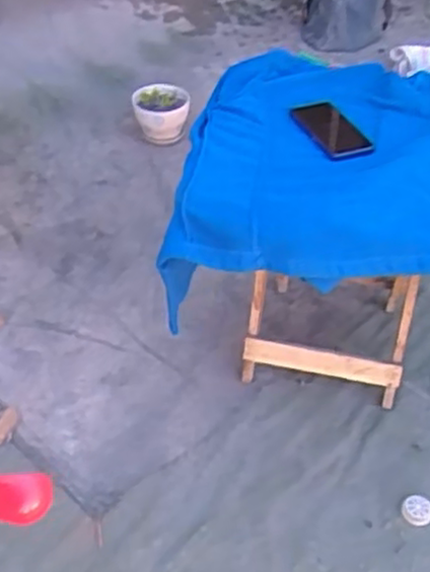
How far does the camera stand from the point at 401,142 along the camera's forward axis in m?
1.088

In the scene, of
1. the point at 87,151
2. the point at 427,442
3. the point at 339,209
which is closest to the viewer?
the point at 339,209

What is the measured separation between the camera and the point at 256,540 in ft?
3.854

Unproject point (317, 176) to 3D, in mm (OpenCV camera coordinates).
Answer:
(150, -159, 1050)

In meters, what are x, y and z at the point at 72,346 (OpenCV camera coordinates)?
(-0.292, 0.125, 1.482)

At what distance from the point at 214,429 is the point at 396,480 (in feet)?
1.109

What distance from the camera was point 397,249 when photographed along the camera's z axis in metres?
0.960

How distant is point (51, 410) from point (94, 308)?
260mm

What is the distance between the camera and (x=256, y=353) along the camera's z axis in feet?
4.390

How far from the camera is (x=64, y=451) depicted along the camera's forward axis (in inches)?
52.21

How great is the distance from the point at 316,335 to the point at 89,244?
579 mm

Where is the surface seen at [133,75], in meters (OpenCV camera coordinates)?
(-0.239, -0.620, 2.147)

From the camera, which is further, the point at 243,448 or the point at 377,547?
the point at 243,448

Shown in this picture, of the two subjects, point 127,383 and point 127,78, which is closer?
point 127,383

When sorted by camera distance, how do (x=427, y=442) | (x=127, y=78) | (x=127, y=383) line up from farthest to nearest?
(x=127, y=78), (x=127, y=383), (x=427, y=442)

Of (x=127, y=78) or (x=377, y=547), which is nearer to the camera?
(x=377, y=547)

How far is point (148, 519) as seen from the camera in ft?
3.967

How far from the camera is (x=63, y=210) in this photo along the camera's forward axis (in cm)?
176.6

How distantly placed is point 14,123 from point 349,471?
1280mm

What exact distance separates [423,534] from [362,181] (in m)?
0.585

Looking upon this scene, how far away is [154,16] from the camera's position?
228.0cm

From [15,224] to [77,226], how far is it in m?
0.172

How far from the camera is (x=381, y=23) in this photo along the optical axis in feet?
7.043
